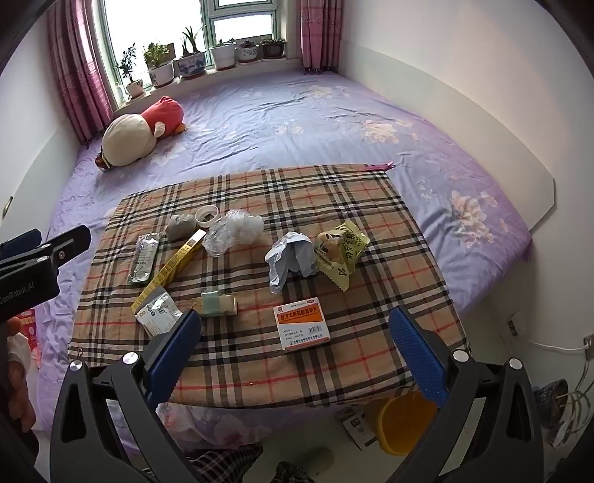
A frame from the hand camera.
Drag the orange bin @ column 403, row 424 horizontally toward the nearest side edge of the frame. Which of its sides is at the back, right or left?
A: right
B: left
B
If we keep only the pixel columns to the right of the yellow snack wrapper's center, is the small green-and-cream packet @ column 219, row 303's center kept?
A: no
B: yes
A
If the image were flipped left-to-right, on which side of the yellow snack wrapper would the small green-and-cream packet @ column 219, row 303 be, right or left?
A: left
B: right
B
